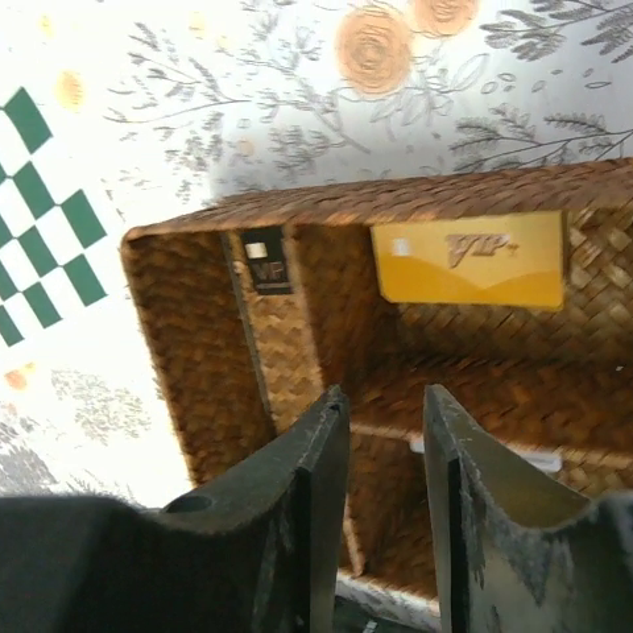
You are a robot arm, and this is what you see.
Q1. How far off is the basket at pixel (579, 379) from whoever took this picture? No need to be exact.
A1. 26 centimeters

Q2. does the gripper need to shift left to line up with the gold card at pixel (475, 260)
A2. no

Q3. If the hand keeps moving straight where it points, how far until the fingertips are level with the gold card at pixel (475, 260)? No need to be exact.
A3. 11 centimeters

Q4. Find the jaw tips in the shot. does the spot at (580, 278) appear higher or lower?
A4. higher

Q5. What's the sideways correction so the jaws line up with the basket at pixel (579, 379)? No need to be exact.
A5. right by 9 centimeters

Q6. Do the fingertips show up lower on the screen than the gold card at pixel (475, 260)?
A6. yes

